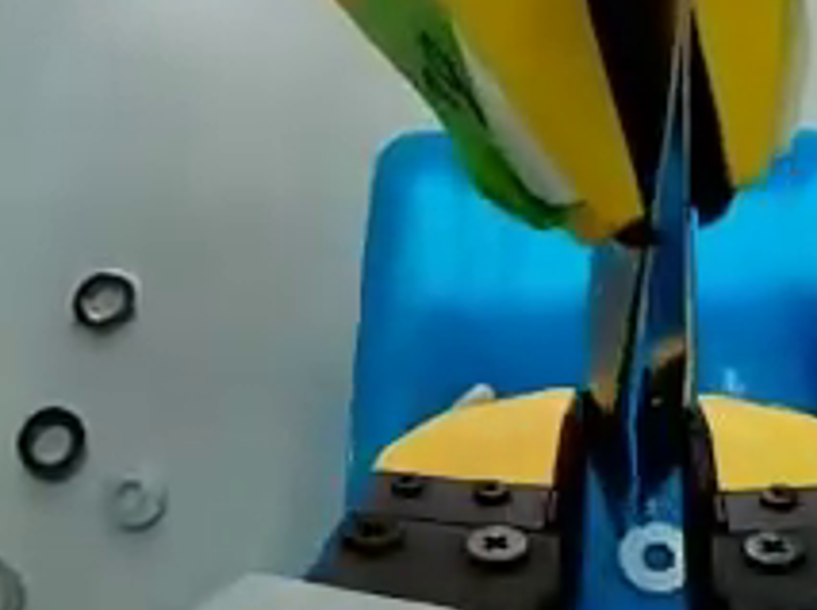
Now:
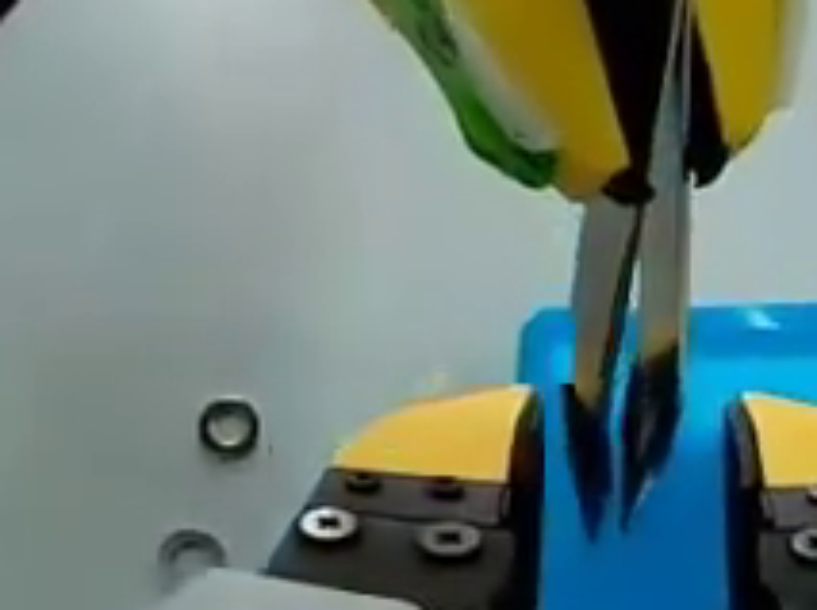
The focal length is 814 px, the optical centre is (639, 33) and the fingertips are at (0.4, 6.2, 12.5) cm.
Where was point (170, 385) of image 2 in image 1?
[56, 268]
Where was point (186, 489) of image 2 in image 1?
[65, 365]
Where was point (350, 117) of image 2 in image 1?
[274, 45]
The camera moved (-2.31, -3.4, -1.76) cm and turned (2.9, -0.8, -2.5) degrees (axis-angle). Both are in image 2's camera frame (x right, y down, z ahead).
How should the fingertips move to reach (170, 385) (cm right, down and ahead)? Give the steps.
Same point in image 1: (56, 268)
Lens distortion: too large to triangulate
Depth ≈ 19.0 cm
Right of the camera ≈ -13.5 cm
Down from the camera ≈ 10.1 cm
From the fingertips = (right, down, depth) - fingertips = (-13.5, 10.1, 19.0) - (0.4, 6.2, 12.5) = (-13.9, 3.9, 6.5) cm
Between the fingers? no
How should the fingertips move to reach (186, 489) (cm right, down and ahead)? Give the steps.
Same point in image 1: (65, 365)
Lens distortion: too large to triangulate
Depth ≈ 16.5 cm
Right of the camera ≈ -11.9 cm
Down from the camera ≈ 12.0 cm
From the fingertips = (right, down, depth) - fingertips = (-11.9, 12.0, 16.5) - (0.4, 6.2, 12.5) = (-12.3, 5.8, 4.0) cm
Between the fingers? no
